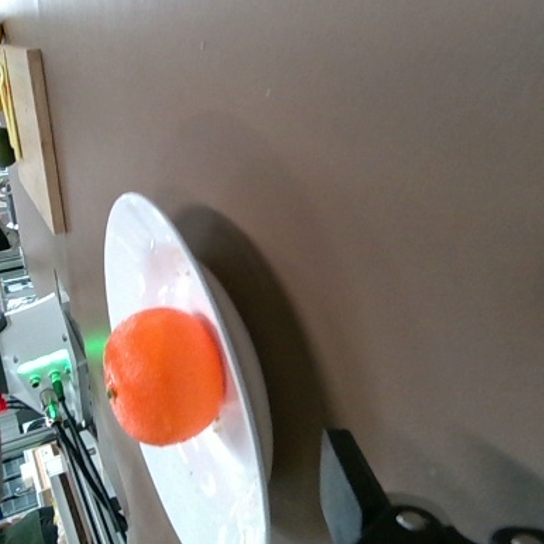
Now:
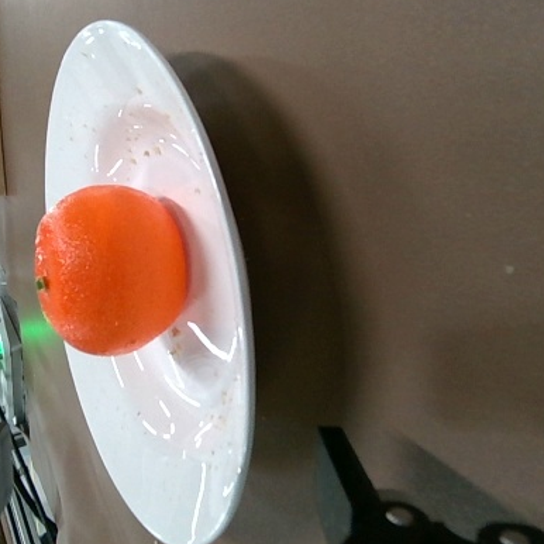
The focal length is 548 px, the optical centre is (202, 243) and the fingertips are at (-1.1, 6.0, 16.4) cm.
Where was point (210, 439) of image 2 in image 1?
[246, 511]
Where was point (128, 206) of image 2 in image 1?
[173, 331]
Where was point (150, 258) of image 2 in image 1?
[192, 372]
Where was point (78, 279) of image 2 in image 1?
[139, 393]
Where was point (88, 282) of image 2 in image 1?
[147, 395]
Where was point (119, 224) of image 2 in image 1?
[166, 347]
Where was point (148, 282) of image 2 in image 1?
[192, 392]
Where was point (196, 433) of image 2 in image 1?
[236, 502]
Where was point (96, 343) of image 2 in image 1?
[156, 439]
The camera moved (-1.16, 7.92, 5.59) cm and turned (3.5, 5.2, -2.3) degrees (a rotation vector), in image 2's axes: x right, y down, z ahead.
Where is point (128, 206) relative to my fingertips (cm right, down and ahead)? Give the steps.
In image 1: (173, 331)
Lens distortion: small
Without the rotation = (173, 331) rotated by (-3.5, -5.2, 2.3) degrees = (118, 364)
Disparity in y = 364 - 206 = 158 px
Pixels from centre = 364 - 243 = 121 px
Depth = (focal length * move down - pixels from centre * move ahead) / disparity = (548 * 7.92 - 121 * 5.59) / 158 = (4340.16 - 676.39) / 158 = 3663.77 / 158 = 23.2 cm
Right of the camera = (x - centre x) * depth / focal length = (128 - 202) * 23.2 / 548 = -3.1 cm
Down from the camera = (y - centre y) * depth / focal length = (206 - 243) * 23.2 / 548 = -1.6 cm
Offset = (right, down, depth) - fingertips = (-3.1, -1.6, 23.2) - (-1.1, 6.0, 16.4) = (-2.0, -7.6, 6.8) cm
Between the fingers? no
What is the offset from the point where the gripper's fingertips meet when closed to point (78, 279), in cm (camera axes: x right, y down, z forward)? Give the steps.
In image 1: (139, 393)
Lens distortion: small
Without the rotation = (139, 393) rotated by (-3.5, -5.2, 2.3) degrees = (79, 429)
Disparity in y = 429 - 279 = 150 px
Pixels from centre = 429 - 243 = 186 px
Depth = (focal length * move down - pixels from centre * move ahead) / disparity = (548 * 7.92 - 186 * 5.59) / 150 = (4340.16 - 1039.74) / 150 = 3300.42 / 150 = 22.0 cm
Right of the camera = (x - centre x) * depth / focal length = (78 - 202) * 22.0 / 548 = -5.0 cm
Down from the camera = (y - centre y) * depth / focal length = (279 - 243) * 22.0 / 548 = 1.4 cm
Offset = (right, down, depth) - fingertips = (-5.0, 1.4, 22.0) - (-1.1, 6.0, 16.4) = (-3.9, -4.6, 5.6) cm
Between the fingers? no
